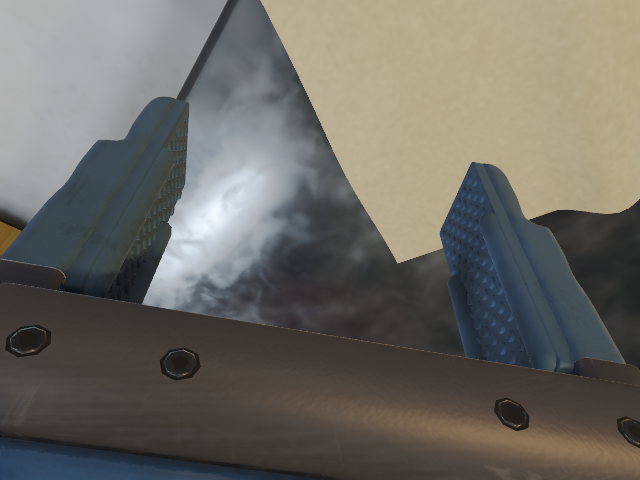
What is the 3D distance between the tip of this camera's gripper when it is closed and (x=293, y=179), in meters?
0.17

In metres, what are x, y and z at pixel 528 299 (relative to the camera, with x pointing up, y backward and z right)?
(-0.012, -0.102, 0.043)

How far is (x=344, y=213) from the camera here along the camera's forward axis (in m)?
0.33

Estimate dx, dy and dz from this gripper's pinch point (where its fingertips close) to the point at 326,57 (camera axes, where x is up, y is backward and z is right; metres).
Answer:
(0.076, -0.112, 0.002)

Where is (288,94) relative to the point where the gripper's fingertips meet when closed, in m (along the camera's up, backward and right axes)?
(0.062, -0.129, -0.019)

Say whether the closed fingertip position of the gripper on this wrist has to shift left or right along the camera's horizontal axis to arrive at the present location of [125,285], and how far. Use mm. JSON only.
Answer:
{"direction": "left", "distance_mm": 43}

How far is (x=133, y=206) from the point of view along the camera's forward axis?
0.324 feet

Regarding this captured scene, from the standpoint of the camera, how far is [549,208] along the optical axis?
1.039 feet

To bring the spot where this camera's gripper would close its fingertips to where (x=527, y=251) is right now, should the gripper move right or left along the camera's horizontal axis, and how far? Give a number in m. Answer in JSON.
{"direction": "right", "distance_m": 0.046}

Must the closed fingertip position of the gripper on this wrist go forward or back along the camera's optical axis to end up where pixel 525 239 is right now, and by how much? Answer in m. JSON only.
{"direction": "back", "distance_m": 0.034}

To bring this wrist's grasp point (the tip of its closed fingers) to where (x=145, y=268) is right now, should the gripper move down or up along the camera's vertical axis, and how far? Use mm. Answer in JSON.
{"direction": "down", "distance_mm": 27}

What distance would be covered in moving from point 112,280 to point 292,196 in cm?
24.1

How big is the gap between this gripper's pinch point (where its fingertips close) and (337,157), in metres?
0.15

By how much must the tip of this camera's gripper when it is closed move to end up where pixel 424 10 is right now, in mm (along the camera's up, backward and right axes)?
(94, -97, 51)

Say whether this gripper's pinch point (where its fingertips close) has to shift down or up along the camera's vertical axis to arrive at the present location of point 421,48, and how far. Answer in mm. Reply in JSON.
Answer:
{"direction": "up", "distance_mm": 80}

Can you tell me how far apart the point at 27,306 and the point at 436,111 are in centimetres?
25.5

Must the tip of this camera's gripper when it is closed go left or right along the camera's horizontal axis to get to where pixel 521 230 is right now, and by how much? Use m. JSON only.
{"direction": "right", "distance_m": 0.047}

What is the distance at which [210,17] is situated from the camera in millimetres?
1055

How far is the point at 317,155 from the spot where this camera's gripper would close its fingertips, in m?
0.16
